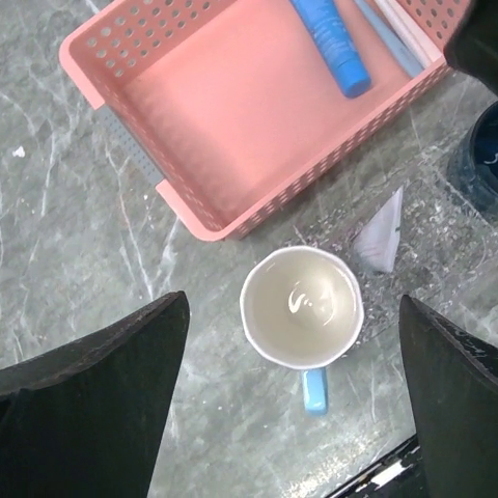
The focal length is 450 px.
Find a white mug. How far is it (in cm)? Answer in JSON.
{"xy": [301, 306], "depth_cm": 34.9}
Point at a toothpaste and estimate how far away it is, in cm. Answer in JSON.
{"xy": [329, 42], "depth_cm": 40.7}
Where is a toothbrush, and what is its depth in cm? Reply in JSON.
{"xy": [391, 42], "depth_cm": 42.6}
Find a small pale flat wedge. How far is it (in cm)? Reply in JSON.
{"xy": [381, 233], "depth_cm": 27.9}
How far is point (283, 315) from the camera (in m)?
0.337
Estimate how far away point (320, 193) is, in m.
0.423
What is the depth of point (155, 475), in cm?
40.2
